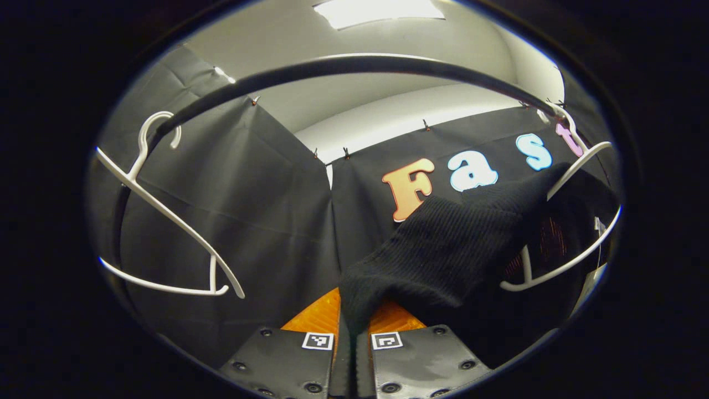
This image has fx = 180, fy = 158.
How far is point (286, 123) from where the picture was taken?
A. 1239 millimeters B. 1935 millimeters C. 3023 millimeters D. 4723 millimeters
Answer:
B
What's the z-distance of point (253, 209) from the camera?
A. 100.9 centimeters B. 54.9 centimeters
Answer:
B
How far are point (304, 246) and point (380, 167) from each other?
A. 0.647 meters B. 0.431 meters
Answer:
A
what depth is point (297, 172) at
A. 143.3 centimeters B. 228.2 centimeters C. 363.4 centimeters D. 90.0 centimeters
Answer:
D
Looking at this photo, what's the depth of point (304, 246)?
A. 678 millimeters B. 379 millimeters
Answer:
A
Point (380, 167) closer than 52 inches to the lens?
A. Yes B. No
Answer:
A
